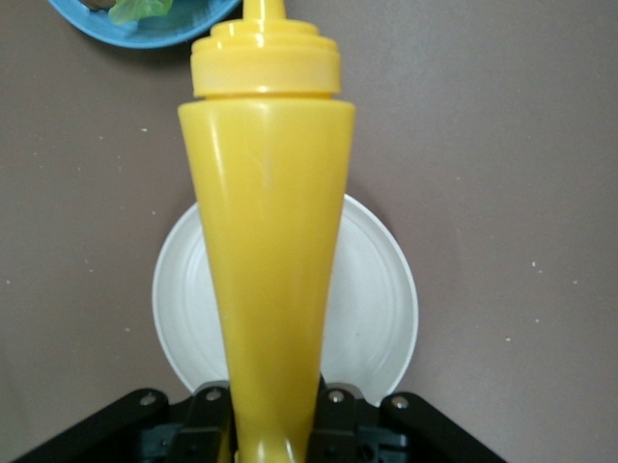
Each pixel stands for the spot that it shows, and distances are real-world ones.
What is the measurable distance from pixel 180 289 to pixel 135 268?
0.05 m

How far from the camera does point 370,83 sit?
0.876ft

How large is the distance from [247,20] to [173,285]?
0.841 ft

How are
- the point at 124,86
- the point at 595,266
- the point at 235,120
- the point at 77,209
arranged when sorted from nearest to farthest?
the point at 235,120, the point at 595,266, the point at 124,86, the point at 77,209

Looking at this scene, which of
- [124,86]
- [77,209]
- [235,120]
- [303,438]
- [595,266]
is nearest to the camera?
[235,120]

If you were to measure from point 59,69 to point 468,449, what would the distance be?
1.249 ft

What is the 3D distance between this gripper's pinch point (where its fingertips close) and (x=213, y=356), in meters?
0.16

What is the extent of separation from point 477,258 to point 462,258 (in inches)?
0.42

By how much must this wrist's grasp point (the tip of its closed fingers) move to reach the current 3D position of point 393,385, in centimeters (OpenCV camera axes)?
(6.8, 4.6, 9.5)

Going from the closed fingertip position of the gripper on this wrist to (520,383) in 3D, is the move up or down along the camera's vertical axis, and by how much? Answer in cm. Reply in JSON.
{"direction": "down", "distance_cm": 5.1}

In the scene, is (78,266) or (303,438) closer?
(303,438)

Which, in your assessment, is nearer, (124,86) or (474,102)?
(474,102)

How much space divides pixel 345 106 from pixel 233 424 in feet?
0.34

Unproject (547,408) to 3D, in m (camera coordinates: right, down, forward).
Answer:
(0.174, 0.129, 0.272)

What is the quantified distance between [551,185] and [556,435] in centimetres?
18.4

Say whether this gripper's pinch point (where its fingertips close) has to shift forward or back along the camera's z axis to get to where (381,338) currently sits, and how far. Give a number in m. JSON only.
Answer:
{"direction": "forward", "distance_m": 0.109}

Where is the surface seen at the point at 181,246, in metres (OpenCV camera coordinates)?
(-0.100, 0.010, 0.285)

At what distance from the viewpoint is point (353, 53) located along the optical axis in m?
0.27

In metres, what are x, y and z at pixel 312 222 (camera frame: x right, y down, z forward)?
(0.000, -0.002, 0.076)

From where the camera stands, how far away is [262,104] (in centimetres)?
6.6

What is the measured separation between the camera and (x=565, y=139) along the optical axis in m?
0.25

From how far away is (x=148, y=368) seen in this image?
32.8cm

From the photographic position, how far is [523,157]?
10.04 inches

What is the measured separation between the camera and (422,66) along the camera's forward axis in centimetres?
25.9

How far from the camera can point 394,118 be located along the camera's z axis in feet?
0.88

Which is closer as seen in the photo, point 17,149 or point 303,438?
point 303,438

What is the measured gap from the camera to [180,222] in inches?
10.84
